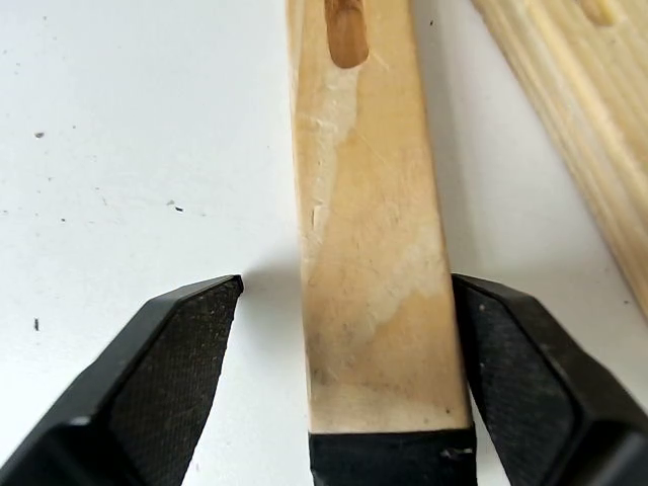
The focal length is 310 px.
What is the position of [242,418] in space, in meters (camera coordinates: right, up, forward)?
(-0.028, -0.048, 0.094)

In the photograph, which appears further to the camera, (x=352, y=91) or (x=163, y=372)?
(x=352, y=91)

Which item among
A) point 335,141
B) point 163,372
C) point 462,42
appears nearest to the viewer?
point 163,372

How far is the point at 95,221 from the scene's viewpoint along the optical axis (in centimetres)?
10.9

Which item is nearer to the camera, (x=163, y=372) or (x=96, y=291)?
(x=163, y=372)

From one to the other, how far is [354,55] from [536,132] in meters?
0.073

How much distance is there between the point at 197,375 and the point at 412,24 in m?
0.114

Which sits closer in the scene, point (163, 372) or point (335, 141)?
point (163, 372)

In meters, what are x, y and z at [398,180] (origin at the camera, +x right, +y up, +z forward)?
(0.018, 0.022, 0.083)

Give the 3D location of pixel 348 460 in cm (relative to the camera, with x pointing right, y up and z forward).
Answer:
(0.4, -4.6, 7.2)

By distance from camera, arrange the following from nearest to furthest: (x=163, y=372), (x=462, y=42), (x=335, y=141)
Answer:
(x=163, y=372) < (x=335, y=141) < (x=462, y=42)

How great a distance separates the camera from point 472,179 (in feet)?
0.359

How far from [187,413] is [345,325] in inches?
1.64

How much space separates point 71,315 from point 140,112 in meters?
0.077

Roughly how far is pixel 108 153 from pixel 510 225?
0.481 feet

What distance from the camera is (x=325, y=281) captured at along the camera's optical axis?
8.0cm

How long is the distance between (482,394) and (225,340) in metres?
0.069

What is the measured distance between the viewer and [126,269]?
10.6 centimetres

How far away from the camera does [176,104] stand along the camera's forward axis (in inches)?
4.55

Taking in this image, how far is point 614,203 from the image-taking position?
0.319 ft

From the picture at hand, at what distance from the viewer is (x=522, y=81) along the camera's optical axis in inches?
4.50

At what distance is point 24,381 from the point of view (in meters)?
0.099

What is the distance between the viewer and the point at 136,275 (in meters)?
0.105
